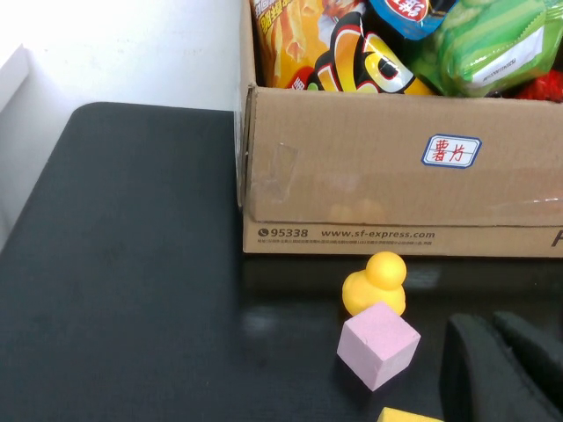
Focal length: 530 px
- If the yellow rubber duck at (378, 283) were slid straight up to the top edge of the photo, would it still be in the left half?
- No
- After a pan to centre the pink block at (378, 343) that stops halfway, on which side of centre does the pink block at (378, 343) remain, right or left?
- Right
- Passing an item from the spot of the pink block at (378, 343) to the spot of the packet at (491, 46), which image direction does it move: left or right?
- Right
- Which way should the gripper drift, left or right, to steer clear of the packet at (491, 46)?
- Left
- To set a sponge in the same half of the image as the yellow rubber duck, should the robot put it in the right or left half?
- Right
